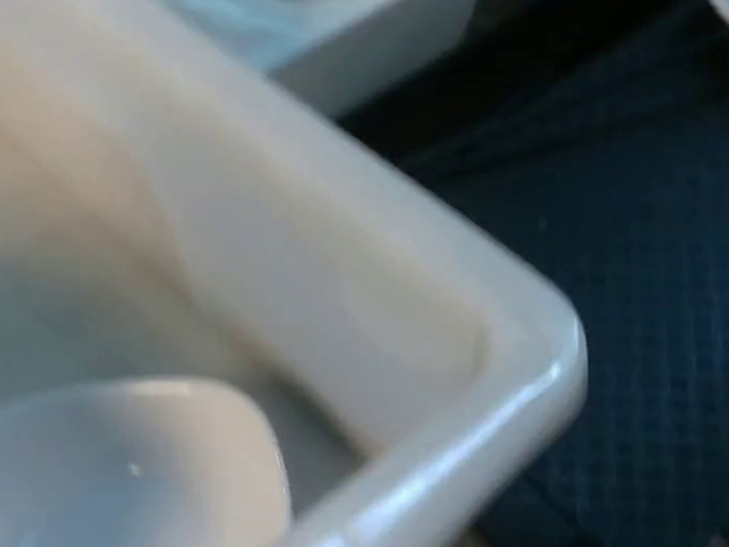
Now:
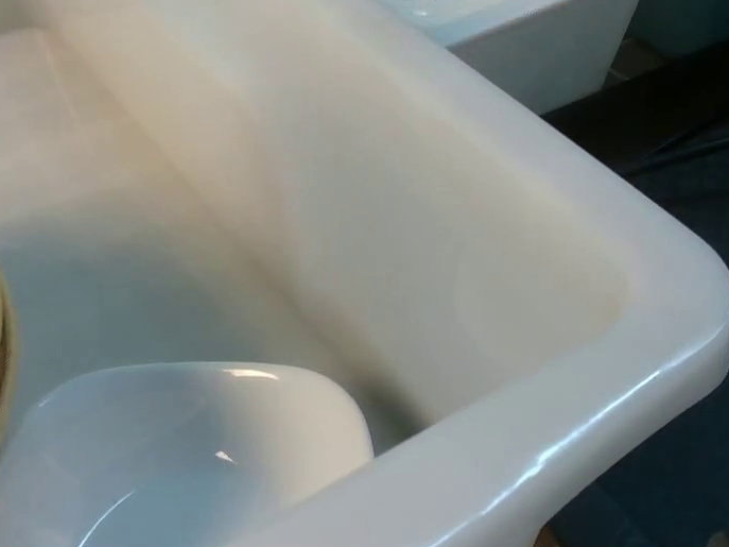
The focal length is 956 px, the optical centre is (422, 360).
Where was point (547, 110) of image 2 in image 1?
[408, 77]
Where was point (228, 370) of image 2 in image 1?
[135, 390]
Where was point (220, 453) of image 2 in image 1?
[132, 466]
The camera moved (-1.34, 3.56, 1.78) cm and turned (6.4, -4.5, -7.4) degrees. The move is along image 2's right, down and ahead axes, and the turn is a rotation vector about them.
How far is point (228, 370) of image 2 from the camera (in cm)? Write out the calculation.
Match in image 1: (135, 390)
Lens distortion: small
With the camera's turn undone = (135, 390) rotated by (-6.4, 4.5, 7.4) degrees = (205, 464)
Disparity in y = 464 - 370 = 94 px
Pixels from centre = 464 - 360 = 104 px
Depth = (focal length · move down - pixels from centre · move ahead) / disparity = (956 · 3.56 - 104 · 1.78) / 94 = (3403.36 - 185.12) / 94 = 3218.24 / 94 = 34.2 cm
